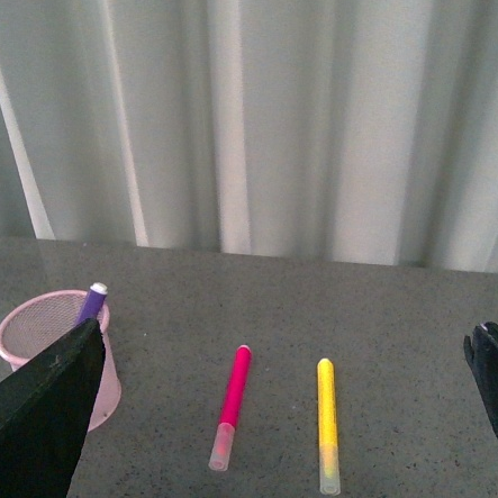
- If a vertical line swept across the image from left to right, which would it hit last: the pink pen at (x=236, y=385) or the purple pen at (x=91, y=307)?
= the pink pen
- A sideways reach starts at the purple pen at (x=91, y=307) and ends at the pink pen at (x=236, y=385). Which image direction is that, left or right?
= right
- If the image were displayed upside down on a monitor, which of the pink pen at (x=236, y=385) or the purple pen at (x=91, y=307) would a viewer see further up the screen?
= the pink pen
